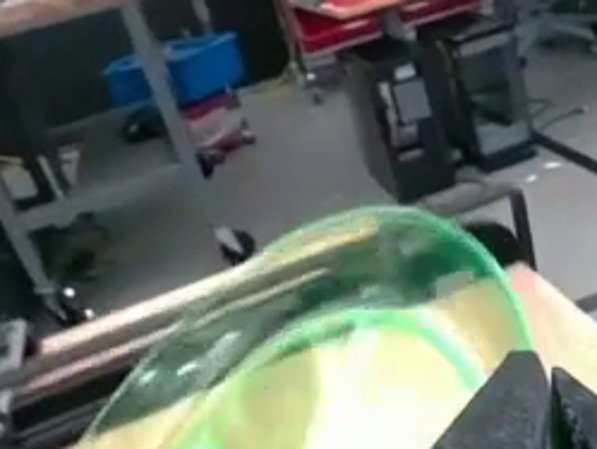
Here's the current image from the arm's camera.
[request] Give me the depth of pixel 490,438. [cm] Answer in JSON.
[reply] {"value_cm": 7.4}
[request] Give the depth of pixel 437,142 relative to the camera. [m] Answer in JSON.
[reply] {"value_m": 2.776}
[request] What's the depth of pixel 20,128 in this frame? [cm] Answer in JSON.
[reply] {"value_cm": 273.3}
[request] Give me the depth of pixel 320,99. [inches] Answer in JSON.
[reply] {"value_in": 160.3}
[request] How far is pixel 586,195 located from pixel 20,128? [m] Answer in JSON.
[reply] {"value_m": 1.840}
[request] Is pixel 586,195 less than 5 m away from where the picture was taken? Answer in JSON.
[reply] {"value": true}
